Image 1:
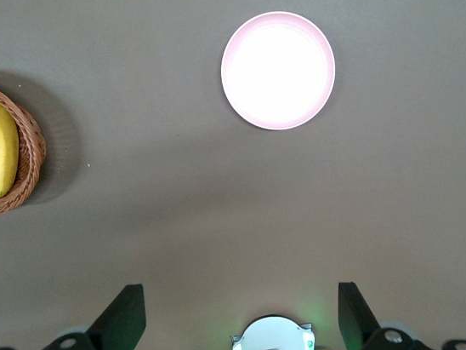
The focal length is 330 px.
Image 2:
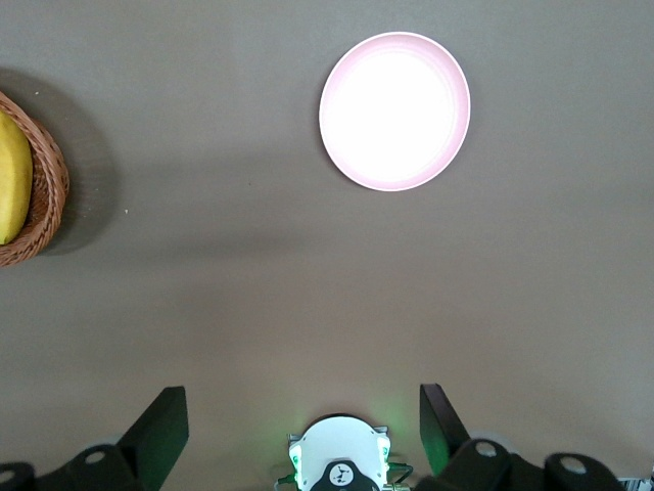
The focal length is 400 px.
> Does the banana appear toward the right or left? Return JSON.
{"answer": "left"}
